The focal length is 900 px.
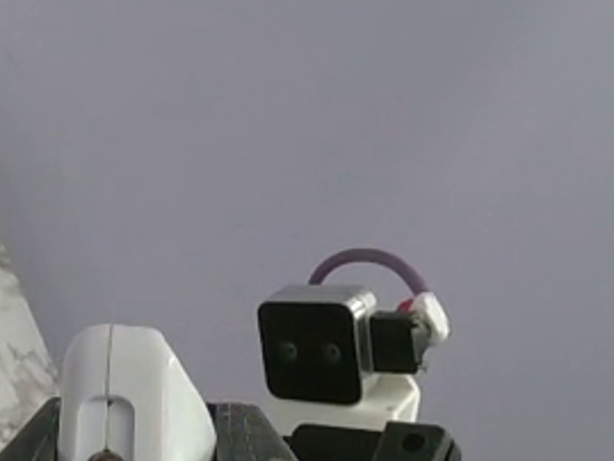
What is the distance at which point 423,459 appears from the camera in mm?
280

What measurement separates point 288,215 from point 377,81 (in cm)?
14.5

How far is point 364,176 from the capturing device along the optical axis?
83.1 cm

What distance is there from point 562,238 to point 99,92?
1.454ft

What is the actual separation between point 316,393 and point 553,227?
52.9 centimetres

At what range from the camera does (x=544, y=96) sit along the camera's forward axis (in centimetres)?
83.2

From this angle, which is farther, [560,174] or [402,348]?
[560,174]

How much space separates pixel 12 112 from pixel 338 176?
1.040 feet

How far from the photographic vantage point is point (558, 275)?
2.692 ft

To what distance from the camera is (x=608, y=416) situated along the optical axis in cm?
81.0

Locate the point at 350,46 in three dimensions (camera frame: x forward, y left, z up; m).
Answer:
(0.841, -0.037, 0.165)

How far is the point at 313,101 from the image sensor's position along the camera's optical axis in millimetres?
838

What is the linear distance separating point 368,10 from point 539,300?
302 mm

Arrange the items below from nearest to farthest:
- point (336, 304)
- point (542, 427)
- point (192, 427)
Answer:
point (192, 427), point (336, 304), point (542, 427)

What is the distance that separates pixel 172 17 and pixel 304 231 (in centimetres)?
23.7

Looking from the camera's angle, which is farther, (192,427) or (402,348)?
(402,348)

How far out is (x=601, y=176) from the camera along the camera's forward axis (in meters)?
0.825

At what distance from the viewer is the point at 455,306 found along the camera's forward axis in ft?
2.691

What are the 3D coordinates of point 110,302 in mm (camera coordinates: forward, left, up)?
(827, 185, -68)

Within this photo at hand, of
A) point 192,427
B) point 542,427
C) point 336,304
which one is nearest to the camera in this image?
point 192,427

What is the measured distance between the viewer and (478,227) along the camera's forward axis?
2.707ft

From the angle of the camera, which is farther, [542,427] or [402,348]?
[542,427]

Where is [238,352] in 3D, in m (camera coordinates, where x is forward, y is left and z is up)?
(0.821, 0.064, -0.113)
